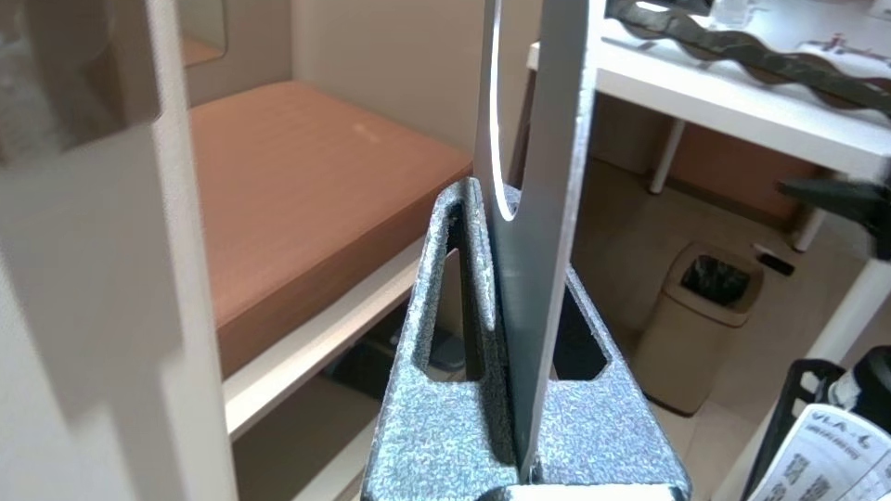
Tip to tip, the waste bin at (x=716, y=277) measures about 338 mm.
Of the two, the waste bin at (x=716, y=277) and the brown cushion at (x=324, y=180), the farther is the waste bin.
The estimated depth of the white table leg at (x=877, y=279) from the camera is 785 mm.
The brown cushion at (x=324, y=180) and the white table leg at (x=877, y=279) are 754 mm apart.
